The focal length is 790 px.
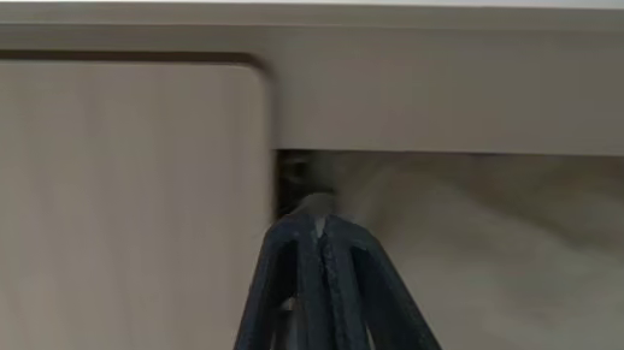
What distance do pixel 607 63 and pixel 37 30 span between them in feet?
1.129

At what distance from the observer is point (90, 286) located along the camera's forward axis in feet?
1.935

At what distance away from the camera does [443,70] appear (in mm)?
501

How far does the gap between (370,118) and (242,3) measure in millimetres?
115

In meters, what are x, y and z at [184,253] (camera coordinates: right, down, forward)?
(-0.094, 0.057, 0.570)

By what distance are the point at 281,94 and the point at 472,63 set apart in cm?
11.9

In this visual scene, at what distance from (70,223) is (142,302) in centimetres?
9.0

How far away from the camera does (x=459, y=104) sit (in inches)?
20.38

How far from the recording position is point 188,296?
595 mm

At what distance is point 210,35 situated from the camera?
48.3cm

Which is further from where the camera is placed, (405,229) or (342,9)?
(405,229)

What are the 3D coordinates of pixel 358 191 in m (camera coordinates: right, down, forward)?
(0.046, 0.018, 0.807)

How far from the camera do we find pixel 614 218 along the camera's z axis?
0.777 m

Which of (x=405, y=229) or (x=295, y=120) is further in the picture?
(x=405, y=229)

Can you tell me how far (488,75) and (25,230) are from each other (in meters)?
0.335

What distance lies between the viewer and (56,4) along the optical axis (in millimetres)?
464

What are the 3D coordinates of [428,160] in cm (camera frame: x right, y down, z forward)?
(11.5, -1.3, 80.3)

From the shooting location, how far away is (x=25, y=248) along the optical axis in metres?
0.566

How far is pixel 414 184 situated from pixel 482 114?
279mm

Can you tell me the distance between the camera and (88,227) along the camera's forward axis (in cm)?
55.5
